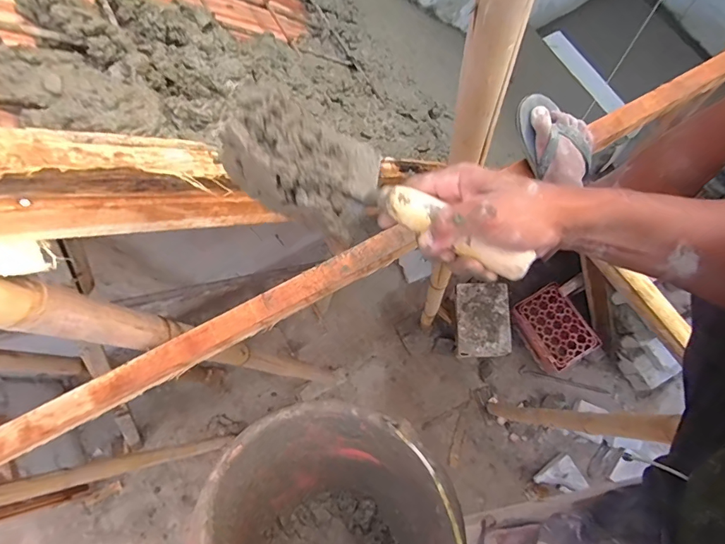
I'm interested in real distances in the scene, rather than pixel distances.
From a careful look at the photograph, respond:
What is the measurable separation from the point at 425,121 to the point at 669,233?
0.825m

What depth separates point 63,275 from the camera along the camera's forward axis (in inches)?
44.77

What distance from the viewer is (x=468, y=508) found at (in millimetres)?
2451

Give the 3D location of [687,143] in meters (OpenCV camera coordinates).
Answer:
(0.382, -0.151, 0.467)

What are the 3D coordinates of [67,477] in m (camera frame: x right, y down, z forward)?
(-0.959, 0.673, 1.468)

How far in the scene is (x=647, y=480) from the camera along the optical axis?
0.468 m

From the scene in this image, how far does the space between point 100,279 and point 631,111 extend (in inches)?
92.89

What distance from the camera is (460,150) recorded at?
0.692 m

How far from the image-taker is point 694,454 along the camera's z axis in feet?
1.498

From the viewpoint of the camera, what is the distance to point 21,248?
0.485 meters

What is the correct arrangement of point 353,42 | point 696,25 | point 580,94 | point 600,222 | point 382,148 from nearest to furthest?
point 600,222 → point 382,148 → point 353,42 → point 580,94 → point 696,25

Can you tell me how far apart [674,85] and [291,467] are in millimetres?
1042

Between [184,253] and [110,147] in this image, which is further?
[184,253]

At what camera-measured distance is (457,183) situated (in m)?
0.331

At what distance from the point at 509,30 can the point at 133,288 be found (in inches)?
94.19

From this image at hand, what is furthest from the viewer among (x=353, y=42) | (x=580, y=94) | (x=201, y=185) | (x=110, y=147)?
(x=580, y=94)

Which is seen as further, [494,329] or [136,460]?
[494,329]

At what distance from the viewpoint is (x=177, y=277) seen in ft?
8.086

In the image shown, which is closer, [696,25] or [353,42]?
[353,42]

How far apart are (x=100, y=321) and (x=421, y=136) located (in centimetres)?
74.5

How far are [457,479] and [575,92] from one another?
2204mm

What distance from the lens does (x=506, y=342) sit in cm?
253.1

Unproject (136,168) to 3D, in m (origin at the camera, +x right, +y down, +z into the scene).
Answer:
(-0.249, -0.115, 0.492)
